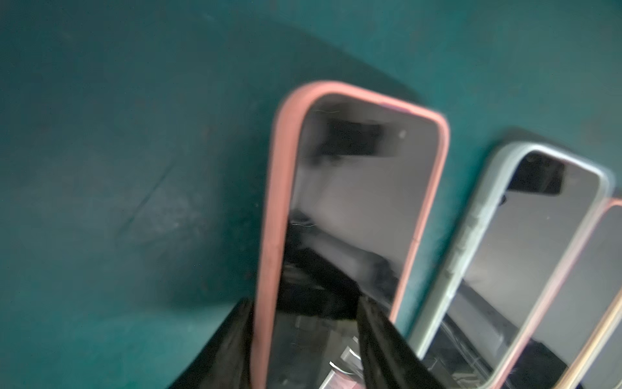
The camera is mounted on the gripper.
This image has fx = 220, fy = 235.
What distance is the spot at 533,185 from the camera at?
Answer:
About 107 mm
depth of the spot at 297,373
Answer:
About 102 mm
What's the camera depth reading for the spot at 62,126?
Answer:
About 70 mm
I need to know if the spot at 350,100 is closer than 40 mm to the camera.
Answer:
No
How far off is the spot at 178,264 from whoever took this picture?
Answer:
About 89 mm
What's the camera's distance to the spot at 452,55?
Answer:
About 89 mm
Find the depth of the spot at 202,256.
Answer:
About 90 mm
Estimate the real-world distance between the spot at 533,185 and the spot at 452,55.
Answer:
About 74 mm
